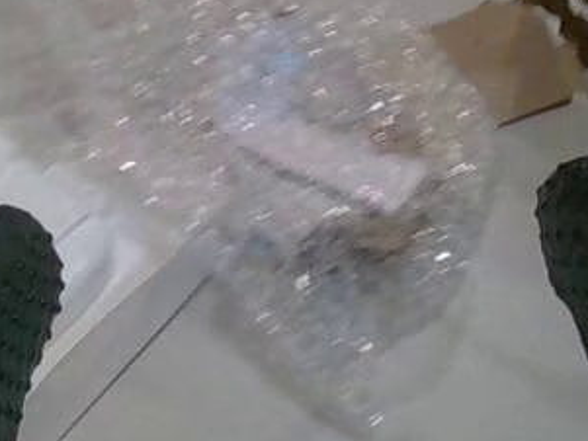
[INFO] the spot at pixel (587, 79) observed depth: 34 cm
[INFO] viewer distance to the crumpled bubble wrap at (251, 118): 25 cm
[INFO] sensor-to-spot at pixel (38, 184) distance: 22 cm
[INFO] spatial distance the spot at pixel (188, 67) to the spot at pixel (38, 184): 6 cm
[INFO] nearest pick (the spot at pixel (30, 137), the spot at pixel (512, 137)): the spot at pixel (30, 137)
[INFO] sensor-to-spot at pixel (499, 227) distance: 27 cm
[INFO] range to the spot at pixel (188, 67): 24 cm
